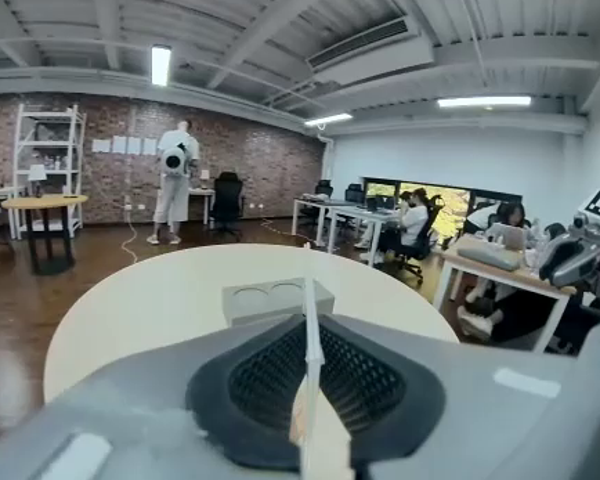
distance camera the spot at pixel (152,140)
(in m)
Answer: 2.905
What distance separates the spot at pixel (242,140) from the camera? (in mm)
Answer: 3894
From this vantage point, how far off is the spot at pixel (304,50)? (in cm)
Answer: 206.3
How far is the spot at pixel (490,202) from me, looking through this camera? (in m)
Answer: 2.822
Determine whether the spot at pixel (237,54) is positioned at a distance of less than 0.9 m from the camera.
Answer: Nope.
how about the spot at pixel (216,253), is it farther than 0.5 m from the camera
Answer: Yep.
